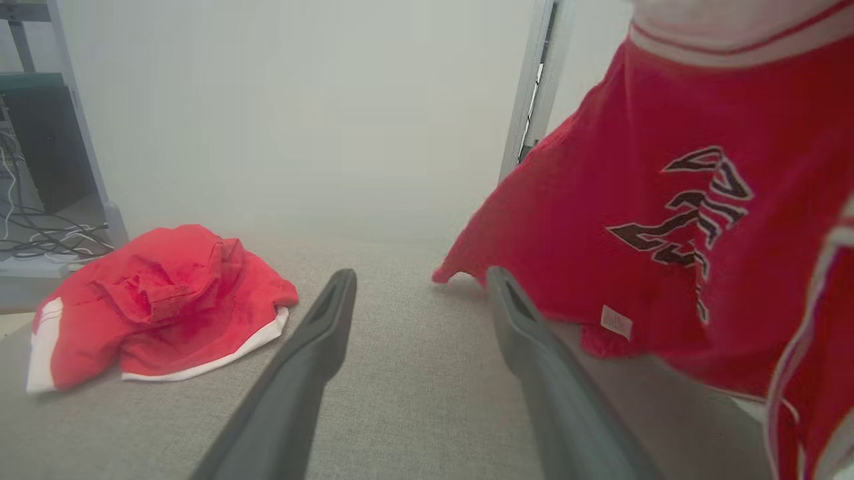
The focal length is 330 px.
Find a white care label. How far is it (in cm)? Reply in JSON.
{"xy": [615, 322], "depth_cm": 26.9}
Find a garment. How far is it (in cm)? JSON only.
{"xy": [176, 304], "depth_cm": 21.8}
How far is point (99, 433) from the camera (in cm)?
18.7
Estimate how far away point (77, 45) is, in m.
0.62
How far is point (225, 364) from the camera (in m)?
0.24
